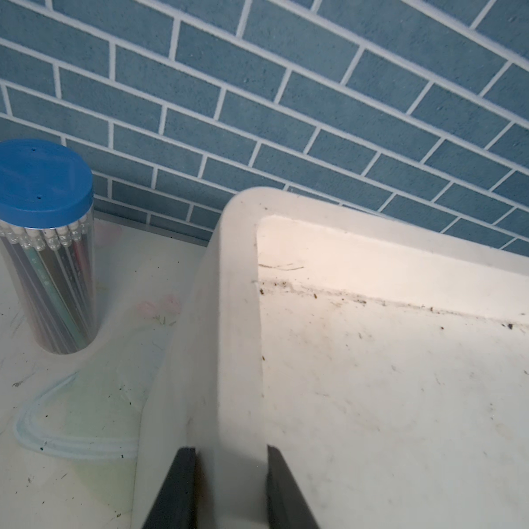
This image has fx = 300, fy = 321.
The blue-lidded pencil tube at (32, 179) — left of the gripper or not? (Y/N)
Y
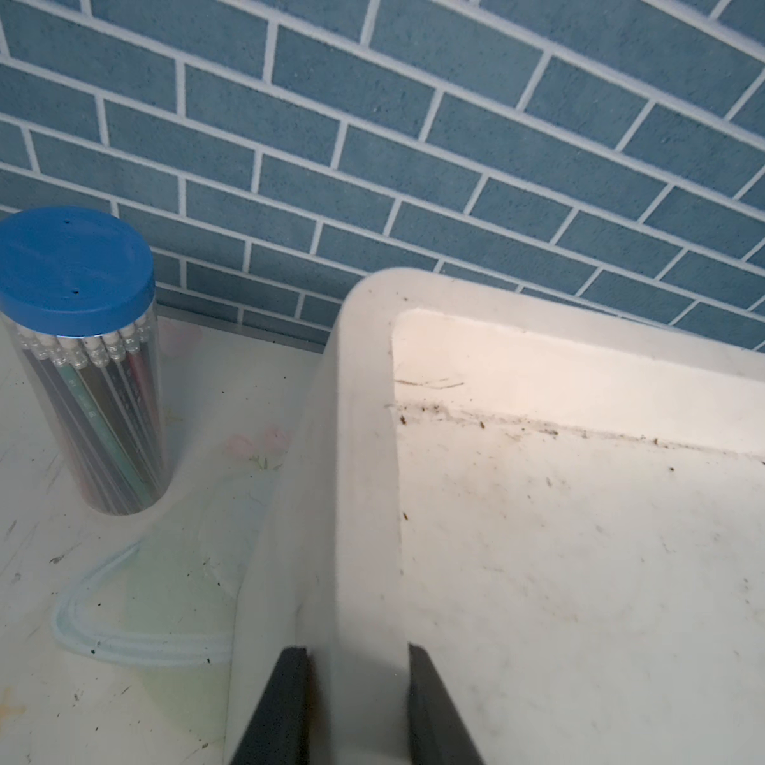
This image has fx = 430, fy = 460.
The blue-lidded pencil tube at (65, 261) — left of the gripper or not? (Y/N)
Y
